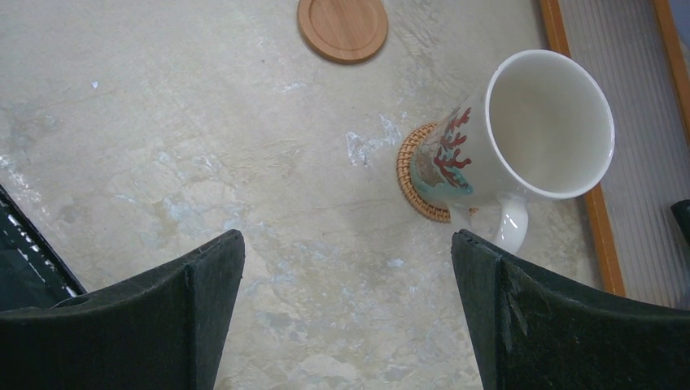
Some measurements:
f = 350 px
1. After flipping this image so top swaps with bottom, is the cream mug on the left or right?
right
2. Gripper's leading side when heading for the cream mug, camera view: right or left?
right
